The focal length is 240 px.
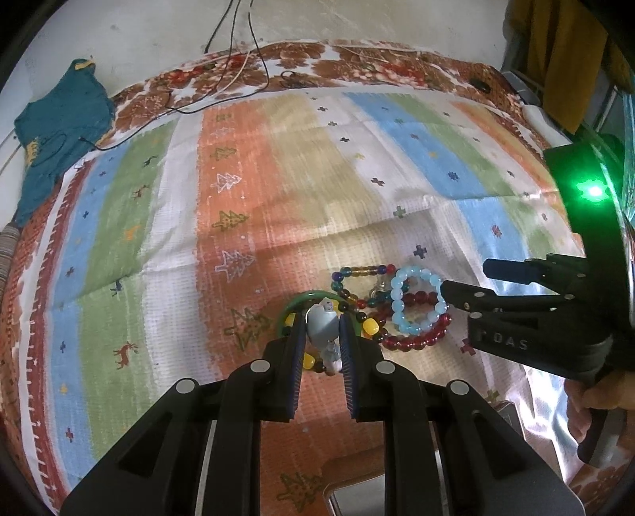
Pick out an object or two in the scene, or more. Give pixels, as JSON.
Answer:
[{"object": "shiny metal tin", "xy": [353, 495]}]

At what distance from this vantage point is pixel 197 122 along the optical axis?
0.381 meters

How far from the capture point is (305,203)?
0.279m

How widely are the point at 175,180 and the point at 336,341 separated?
323mm

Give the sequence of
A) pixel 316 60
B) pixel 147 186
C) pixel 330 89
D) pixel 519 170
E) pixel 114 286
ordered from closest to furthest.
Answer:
1. pixel 114 286
2. pixel 147 186
3. pixel 519 170
4. pixel 330 89
5. pixel 316 60

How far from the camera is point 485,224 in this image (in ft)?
0.911

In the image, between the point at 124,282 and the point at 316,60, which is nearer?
the point at 124,282

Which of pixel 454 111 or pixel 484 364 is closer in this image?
pixel 484 364

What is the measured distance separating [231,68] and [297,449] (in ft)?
2.770

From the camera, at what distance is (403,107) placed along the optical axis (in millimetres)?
459

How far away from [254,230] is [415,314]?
7.32 inches

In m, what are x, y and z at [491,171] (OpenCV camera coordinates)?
(0.319, -0.170, 0.357)

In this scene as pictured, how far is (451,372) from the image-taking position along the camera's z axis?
0.187m

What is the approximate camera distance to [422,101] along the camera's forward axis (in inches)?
19.72

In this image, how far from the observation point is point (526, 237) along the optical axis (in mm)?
280

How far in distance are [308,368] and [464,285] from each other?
138 mm

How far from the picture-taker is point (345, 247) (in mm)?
250

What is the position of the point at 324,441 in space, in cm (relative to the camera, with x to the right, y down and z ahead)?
(0.2, 14.4, 15.7)
